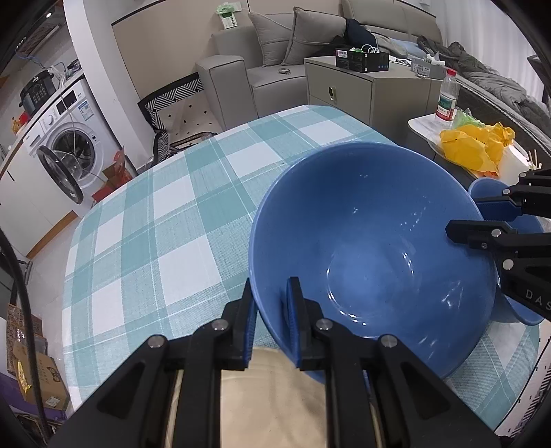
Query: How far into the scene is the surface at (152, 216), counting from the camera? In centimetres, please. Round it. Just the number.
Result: 30
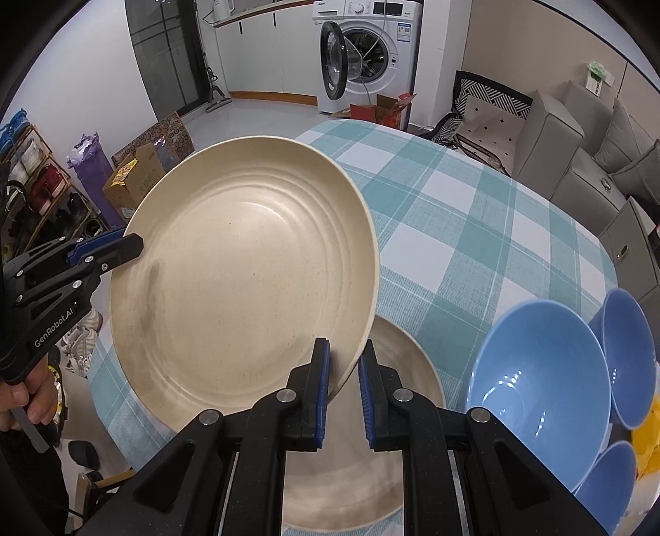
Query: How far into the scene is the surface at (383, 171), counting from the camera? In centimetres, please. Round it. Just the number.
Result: 37
